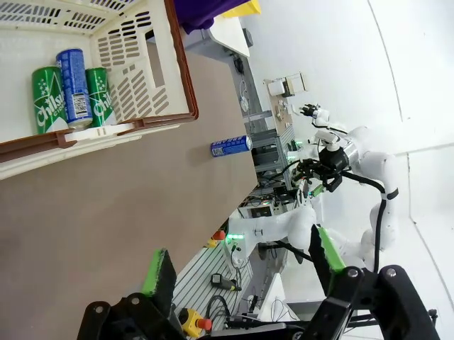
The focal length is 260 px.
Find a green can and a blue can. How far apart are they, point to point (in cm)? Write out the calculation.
Green can: pixel (103, 111), depth ~ 40.0 cm
Blue can: pixel (238, 144), depth ~ 81.8 cm
Gap in the image plane ~ 25.1 cm
Depth gap = 81.8 - 40.0 = 41.8 cm
Straight-line distance = sqrt(gap in the image plane**2 + depth gap**2) = sqrt(25.1**2 + 41.8**2) = 48.8 cm
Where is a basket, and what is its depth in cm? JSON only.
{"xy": [111, 30], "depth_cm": 40.5}
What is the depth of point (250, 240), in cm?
110.7
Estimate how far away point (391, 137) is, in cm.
365.3
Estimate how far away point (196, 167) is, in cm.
75.8
